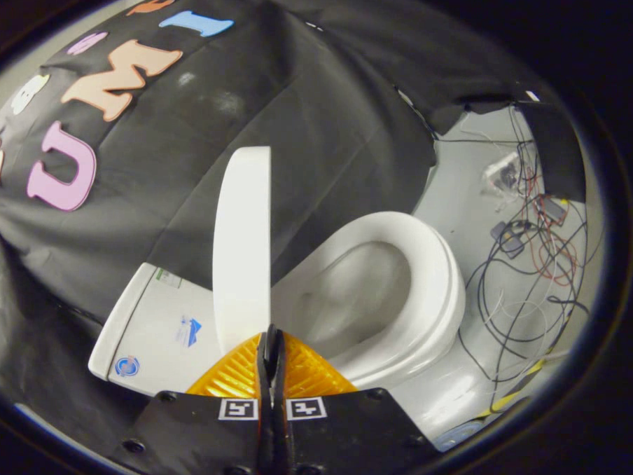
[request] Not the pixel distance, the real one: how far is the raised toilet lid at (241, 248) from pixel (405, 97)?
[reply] 112.2 cm
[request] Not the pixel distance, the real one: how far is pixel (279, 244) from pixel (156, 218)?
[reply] 38.7 cm
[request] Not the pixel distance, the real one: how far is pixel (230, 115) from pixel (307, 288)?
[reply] 58.1 cm
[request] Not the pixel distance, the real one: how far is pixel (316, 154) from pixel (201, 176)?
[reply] 36.4 cm
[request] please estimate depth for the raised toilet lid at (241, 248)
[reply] 13.3 cm
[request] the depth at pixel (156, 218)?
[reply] 54.0 cm
